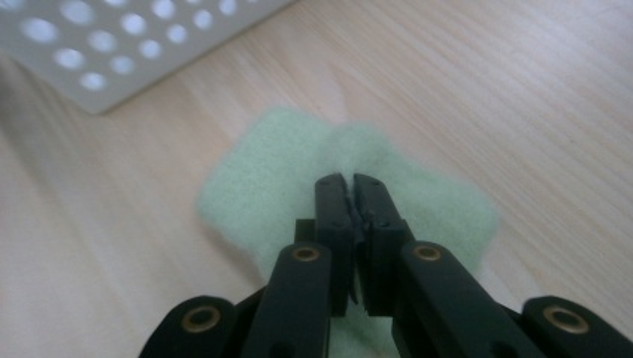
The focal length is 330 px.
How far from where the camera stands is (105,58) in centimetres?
14.6

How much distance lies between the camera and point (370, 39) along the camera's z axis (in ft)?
0.62

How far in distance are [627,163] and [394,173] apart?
0.398 ft

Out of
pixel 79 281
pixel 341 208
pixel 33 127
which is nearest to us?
pixel 341 208

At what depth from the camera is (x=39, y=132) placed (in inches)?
6.62

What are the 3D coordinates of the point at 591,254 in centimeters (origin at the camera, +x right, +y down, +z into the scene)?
(12.4, 3.4, 14.4)

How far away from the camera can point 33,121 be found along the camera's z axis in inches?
6.70

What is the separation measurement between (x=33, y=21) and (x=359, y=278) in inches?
5.67

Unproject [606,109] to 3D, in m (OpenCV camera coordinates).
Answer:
(0.156, -0.037, 0.173)

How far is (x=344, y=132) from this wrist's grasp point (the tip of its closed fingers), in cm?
5.6

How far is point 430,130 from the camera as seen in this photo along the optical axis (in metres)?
0.17

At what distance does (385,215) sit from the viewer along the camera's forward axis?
8.0 cm

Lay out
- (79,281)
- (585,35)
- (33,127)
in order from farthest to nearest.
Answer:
(585,35), (33,127), (79,281)

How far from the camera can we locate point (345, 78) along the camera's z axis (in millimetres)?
180

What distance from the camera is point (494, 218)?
0.15 metres

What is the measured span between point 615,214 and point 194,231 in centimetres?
19.6

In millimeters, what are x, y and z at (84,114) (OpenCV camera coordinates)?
(-124, -35, 172)

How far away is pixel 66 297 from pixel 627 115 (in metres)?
0.29

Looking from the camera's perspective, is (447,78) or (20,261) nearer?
(20,261)

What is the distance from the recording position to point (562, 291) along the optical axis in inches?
5.46

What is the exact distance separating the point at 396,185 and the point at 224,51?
0.12m

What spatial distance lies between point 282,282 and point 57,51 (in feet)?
0.46

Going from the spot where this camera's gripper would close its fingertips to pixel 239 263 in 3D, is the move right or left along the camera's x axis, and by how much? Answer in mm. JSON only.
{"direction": "left", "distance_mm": 42}

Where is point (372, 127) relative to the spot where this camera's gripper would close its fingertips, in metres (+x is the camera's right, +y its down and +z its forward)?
(0.020, -0.033, 0.054)

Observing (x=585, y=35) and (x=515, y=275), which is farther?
(x=585, y=35)

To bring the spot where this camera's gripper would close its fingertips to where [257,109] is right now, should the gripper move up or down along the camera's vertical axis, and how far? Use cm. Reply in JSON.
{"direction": "up", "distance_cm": 4.3}

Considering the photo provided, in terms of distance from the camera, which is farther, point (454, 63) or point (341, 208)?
point (454, 63)
